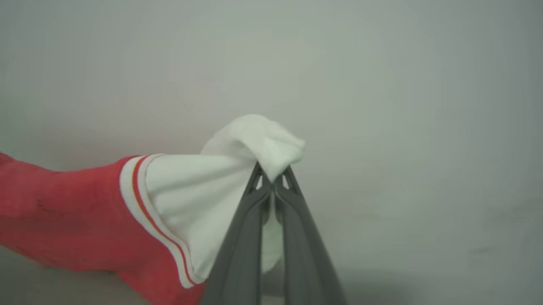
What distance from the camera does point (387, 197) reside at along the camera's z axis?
11.93 inches

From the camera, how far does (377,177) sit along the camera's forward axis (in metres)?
0.286

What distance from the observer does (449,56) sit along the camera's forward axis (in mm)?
200

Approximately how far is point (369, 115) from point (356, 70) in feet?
0.185

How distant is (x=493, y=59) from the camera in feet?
0.644

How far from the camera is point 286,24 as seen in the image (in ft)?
0.659

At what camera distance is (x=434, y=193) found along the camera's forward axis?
29.2 cm

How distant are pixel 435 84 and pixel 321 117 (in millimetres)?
125

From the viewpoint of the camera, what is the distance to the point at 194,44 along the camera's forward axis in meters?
0.218

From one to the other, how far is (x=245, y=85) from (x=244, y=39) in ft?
0.153

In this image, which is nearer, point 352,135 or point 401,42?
point 401,42

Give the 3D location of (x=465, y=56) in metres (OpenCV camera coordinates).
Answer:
(0.197, -0.095, 0.198)

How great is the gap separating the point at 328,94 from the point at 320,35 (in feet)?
0.199

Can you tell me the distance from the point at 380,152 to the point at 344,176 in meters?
0.057

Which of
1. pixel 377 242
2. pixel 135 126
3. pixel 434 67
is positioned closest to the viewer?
pixel 434 67

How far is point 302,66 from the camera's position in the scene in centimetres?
22.0

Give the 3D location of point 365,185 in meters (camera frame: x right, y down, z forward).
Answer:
(0.137, 0.051, 0.295)

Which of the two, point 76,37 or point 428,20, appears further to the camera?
point 76,37

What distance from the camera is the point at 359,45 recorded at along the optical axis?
0.670 feet

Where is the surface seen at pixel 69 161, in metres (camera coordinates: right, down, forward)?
(-0.326, 0.019, 0.324)

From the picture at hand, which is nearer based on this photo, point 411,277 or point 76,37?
point 76,37

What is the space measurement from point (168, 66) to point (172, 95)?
0.110 feet

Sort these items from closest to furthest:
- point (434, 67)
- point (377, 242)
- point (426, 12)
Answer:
point (426, 12) < point (434, 67) < point (377, 242)
